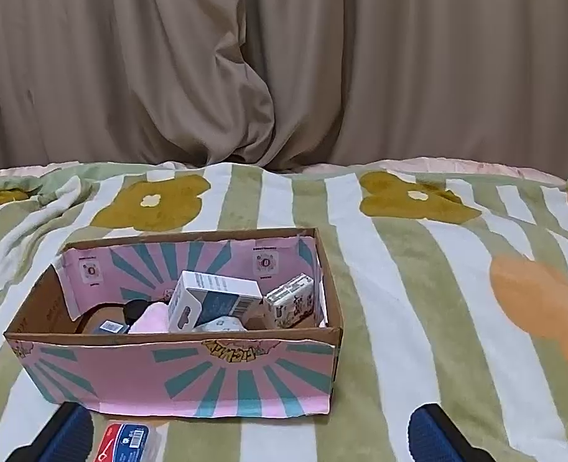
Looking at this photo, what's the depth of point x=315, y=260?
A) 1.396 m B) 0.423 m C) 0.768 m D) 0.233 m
B
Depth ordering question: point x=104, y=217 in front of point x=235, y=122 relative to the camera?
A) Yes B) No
A
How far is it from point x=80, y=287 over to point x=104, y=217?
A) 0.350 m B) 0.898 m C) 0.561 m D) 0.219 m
A
